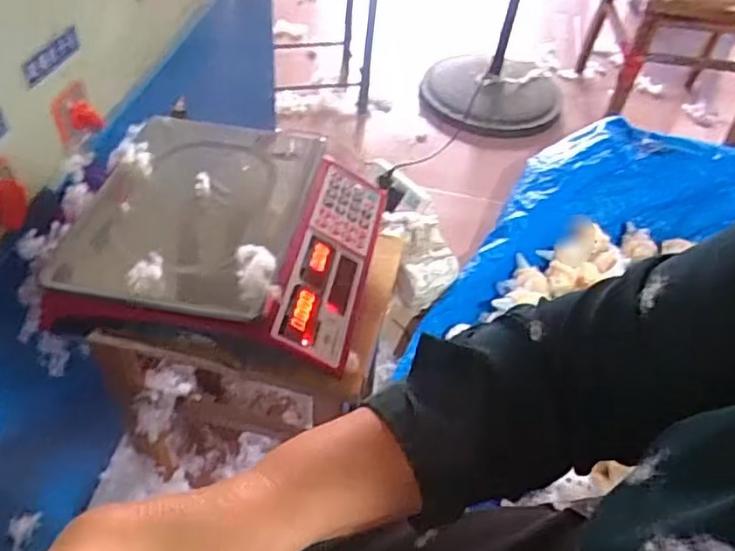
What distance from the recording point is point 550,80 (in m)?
1.983

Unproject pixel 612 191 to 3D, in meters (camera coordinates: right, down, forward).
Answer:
(0.584, -0.201, 1.515)

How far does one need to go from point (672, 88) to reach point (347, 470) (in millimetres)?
2152

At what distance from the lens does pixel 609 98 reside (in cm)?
193.5

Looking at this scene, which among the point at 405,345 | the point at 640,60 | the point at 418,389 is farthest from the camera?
the point at 640,60

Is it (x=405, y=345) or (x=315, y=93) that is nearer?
(x=405, y=345)

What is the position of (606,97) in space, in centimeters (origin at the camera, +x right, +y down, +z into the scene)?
(73.6, -54.9, 196.0)

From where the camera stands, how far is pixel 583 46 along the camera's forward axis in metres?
2.080

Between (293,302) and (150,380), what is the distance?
286mm

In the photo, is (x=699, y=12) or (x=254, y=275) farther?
(x=699, y=12)

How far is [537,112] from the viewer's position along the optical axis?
1.855m

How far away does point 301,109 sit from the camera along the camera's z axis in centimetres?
178.6

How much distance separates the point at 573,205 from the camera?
4.868ft

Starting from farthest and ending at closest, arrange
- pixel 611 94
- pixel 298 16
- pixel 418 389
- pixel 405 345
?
1. pixel 298 16
2. pixel 611 94
3. pixel 405 345
4. pixel 418 389

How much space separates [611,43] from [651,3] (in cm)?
101.3

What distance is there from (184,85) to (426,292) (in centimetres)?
85.3

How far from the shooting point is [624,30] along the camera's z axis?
2.429 metres

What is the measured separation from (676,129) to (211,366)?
1.869 meters

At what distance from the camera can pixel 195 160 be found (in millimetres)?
741

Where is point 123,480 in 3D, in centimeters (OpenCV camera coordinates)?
(-35.5, 29.9, 93.0)

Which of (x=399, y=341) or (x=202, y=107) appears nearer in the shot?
(x=399, y=341)

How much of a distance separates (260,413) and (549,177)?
2.835 ft

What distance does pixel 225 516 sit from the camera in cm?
27.0
